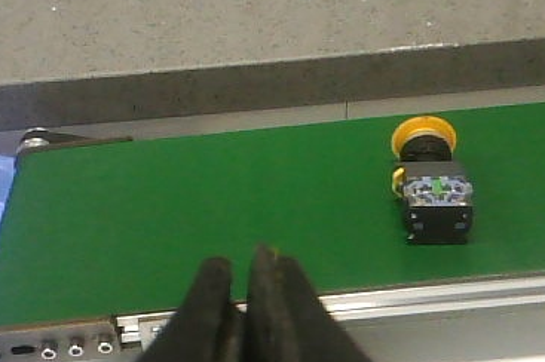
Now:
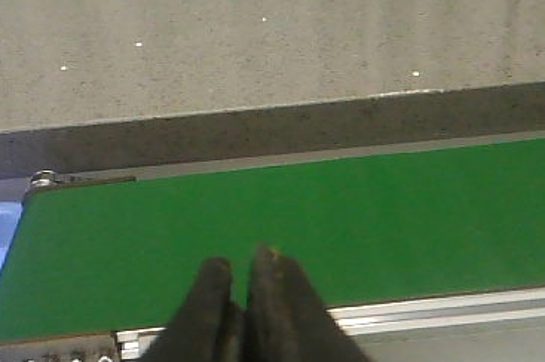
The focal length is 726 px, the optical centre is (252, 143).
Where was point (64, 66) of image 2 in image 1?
[54, 6]
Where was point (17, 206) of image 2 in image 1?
[9, 162]
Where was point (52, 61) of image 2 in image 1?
[41, 0]
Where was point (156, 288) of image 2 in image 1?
[156, 269]
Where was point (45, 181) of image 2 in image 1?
[37, 140]
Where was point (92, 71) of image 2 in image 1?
[84, 14]
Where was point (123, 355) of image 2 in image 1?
[124, 338]
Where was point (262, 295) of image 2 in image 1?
on the gripper
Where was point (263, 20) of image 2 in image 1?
out of view
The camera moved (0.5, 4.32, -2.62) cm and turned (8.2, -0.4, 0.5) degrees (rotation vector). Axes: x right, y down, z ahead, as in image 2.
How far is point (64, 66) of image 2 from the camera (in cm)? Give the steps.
Same point in image 1: (54, 6)
Lens distortion: small
Corrected for the turn = (54, 6) rotated by (-8.2, 0.4, -0.5) degrees = (62, 113)
Shift in y = 113 - 66 = 47 px
Pixels from centre = 113 - 143 = -30 px
Depth = (focal length * move down - pixels from centre * move ahead) / shift = (726 * 4.32 - (-30) * (-2.62)) / 47 = (3136.32 - 78.6) / 47 = 3057.72 / 47 = 65.1 cm
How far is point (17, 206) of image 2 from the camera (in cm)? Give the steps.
Same point in image 1: (9, 162)
Lens distortion: small
Corrected for the turn = (9, 162) rotated by (-8.2, 0.4, -0.5) degrees = (12, 269)
Shift in y = 269 - 206 = 63 px
Pixels from centre = 269 - 143 = 126 px
Depth = (focal length * move down - pixels from centre * move ahead) / shift = (726 * 4.32 - 126 * (-2.62)) / 63 = (3136.32 - (-330.12)) / 63 = 3466.44 / 63 = 55.0 cm
